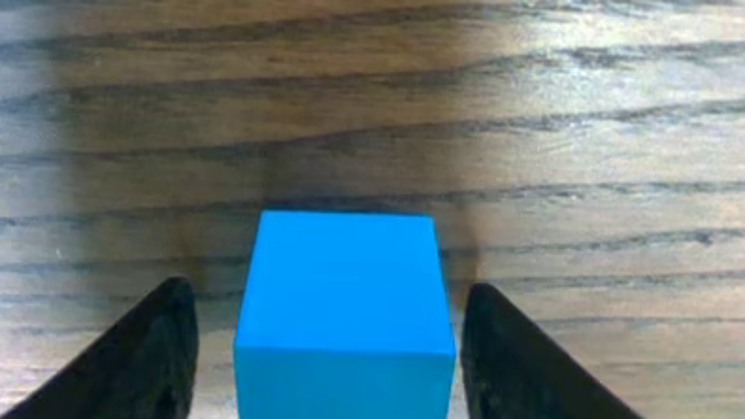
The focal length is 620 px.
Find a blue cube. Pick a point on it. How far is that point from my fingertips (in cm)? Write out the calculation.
Where the fingertips would meet: pixel (327, 315), depth ≈ 9.9 cm
Blue cube: pixel (342, 333), depth ≈ 7.1 cm
Forward = object depth - fingertip depth = 7.1 - 9.9 = -2.8 cm
Right of the fingertips ≈ 0.2 cm
Down from the fingertips ≈ -0.7 cm
Total distance = sqrt(forward^2 + right^2 + down^2) = sqrt((-2.8)^2 + 0.2^2 + (-0.7)^2) = 2.9 cm
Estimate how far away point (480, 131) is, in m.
0.085
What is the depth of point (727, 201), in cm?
8.9
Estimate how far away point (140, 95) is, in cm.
8.3
